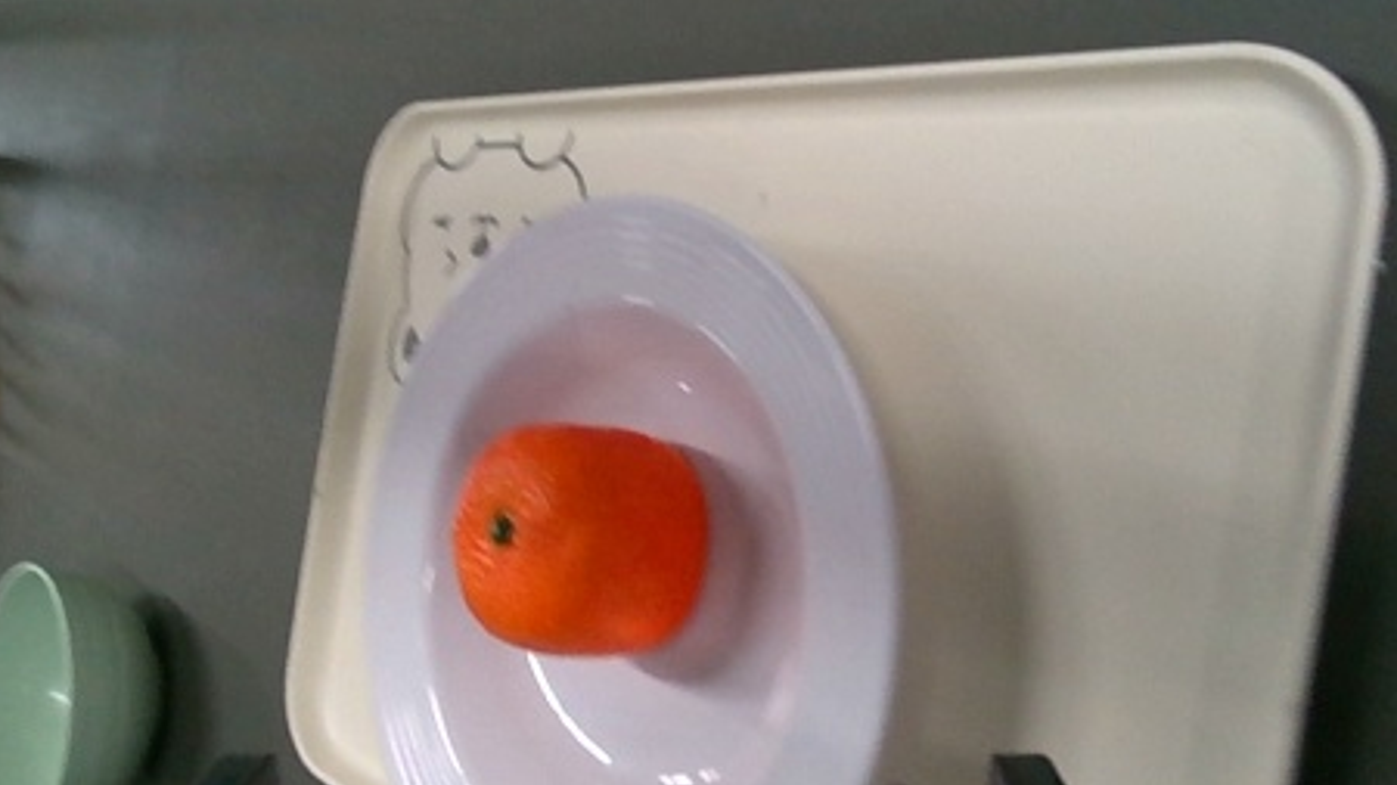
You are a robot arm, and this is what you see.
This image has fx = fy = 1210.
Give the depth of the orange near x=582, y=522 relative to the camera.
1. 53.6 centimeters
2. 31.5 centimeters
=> 2
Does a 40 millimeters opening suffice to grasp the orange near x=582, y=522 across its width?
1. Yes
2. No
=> 2
